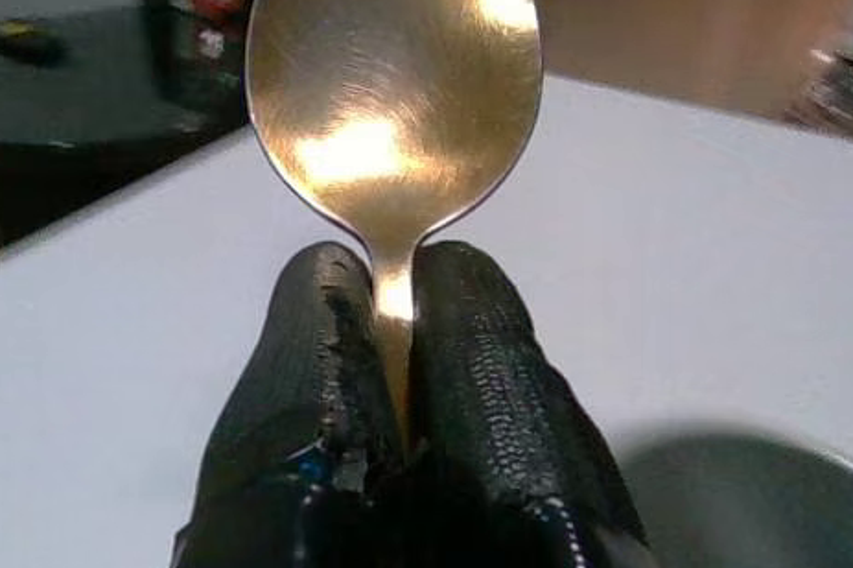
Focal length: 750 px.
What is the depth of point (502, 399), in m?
0.064
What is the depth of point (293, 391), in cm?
6.5
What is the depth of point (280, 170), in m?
0.112
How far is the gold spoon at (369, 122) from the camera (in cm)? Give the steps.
Physical span ≈ 4.2 cm
Endpoints: (245, 72), (504, 178)
Span in the image = √((504 − 245)² + (178 − 72)²) = 280 px
Depth = focal length × physical span / span in the image = 750 × 4.2 / 280 = 11.2 cm
